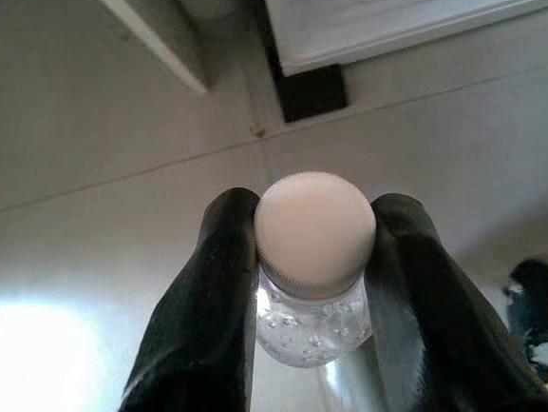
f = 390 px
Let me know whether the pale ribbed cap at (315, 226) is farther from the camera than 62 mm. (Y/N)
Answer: Y
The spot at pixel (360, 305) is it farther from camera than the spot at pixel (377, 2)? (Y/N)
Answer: N
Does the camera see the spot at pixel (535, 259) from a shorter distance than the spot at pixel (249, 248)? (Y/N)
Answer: N
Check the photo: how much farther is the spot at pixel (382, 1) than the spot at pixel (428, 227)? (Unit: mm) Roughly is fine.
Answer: 504 mm
